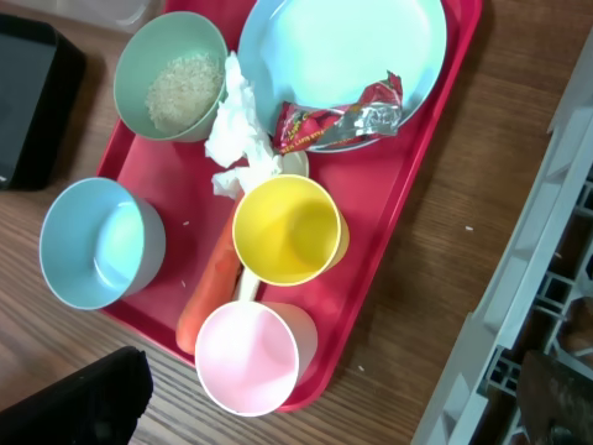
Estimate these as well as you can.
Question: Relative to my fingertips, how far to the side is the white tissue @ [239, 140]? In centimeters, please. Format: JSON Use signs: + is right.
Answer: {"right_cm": -7.3}

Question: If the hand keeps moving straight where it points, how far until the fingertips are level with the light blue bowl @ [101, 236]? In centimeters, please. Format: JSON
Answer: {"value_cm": 29.2}

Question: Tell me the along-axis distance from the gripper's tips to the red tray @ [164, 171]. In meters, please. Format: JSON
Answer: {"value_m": 0.313}

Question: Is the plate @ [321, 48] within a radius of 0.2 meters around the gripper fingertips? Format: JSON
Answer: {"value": false}

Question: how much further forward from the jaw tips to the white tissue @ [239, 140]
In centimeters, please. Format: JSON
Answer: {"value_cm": 24.4}

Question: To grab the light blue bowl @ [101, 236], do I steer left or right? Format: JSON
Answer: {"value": "left"}

